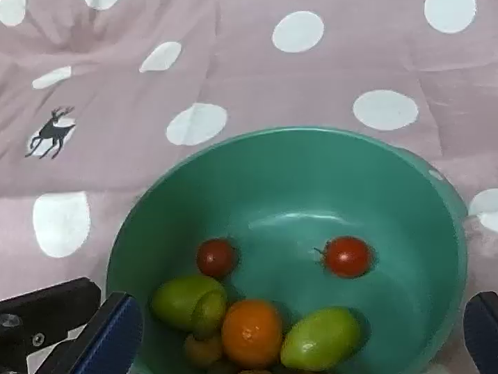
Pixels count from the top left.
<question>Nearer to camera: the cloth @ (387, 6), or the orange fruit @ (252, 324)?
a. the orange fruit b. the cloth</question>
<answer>a. the orange fruit</answer>
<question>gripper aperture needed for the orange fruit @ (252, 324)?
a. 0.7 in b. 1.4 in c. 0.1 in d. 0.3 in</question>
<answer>b. 1.4 in</answer>
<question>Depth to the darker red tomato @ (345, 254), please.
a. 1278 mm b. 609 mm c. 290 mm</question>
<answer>c. 290 mm</answer>
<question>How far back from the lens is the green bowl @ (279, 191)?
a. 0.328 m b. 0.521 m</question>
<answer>a. 0.328 m</answer>
